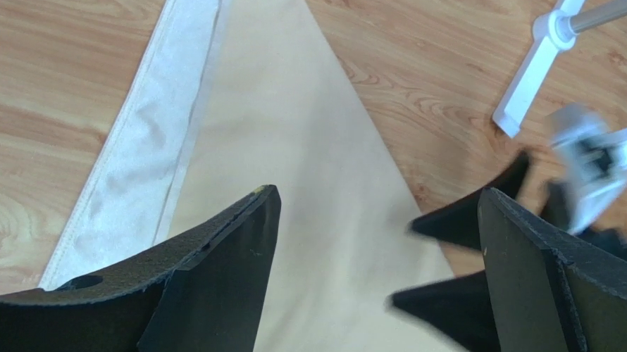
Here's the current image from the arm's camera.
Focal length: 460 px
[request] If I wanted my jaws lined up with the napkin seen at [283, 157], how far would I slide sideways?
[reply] left by 0.091m
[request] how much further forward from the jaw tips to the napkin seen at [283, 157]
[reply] 0.179m
